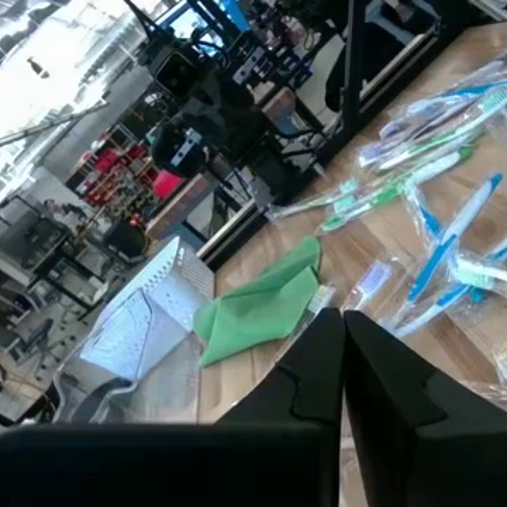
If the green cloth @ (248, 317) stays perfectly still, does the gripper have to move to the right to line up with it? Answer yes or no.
No.
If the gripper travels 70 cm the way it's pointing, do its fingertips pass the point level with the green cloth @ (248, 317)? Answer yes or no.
Yes.
